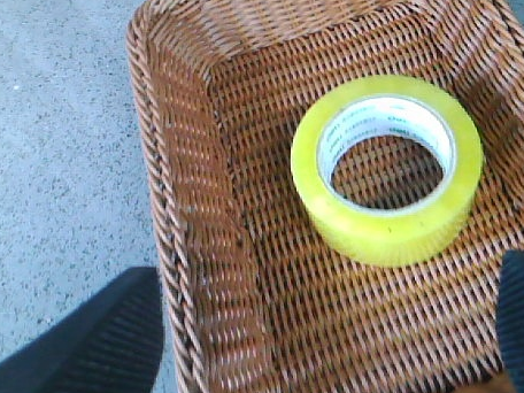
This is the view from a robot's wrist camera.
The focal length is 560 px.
width of the tape in scene (millimetres) = 109
Euclidean distance the tape at (368, 107) to the brown basket at (303, 345) (millimetres) = 149
